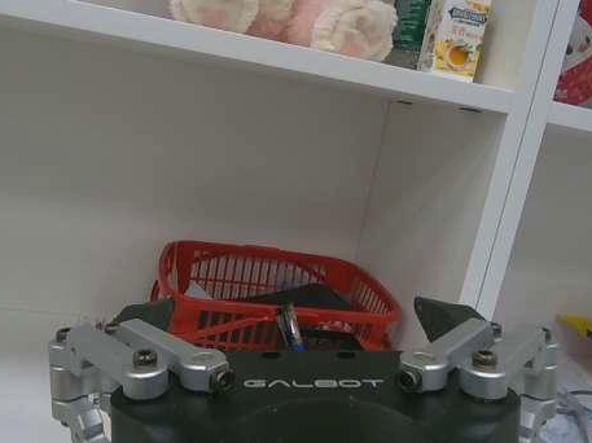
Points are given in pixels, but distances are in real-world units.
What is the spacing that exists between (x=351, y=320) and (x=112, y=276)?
304 mm

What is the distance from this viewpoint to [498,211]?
441 millimetres

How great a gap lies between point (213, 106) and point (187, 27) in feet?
0.821

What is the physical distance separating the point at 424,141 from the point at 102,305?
0.428 meters

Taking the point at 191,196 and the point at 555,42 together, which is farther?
the point at 191,196

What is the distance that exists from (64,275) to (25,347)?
0.100 m

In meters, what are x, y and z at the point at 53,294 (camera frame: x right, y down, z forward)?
(-0.294, 0.089, 0.606)

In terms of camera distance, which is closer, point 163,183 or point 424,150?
point 424,150

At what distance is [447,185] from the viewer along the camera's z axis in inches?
19.45

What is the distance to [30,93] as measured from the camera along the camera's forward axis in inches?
21.28

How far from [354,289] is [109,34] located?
16.79 inches

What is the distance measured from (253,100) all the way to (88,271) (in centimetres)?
28.8

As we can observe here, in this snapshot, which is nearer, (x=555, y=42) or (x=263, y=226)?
(x=555, y=42)

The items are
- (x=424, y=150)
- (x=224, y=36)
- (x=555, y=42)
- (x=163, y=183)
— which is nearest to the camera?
(x=224, y=36)

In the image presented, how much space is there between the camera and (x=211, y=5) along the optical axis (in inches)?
14.59

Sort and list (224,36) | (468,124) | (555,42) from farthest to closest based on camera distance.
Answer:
(468,124) → (555,42) → (224,36)

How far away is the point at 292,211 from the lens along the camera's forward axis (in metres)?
0.650

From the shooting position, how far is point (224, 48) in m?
0.351

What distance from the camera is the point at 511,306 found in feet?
2.531

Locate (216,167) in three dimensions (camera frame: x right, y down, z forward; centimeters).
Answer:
(-9.6, -6.6, 61.1)

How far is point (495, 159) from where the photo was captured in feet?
1.404

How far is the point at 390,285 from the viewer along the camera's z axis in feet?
1.917

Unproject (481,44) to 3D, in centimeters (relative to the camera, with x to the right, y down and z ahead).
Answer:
(16.0, -15.3, 43.7)
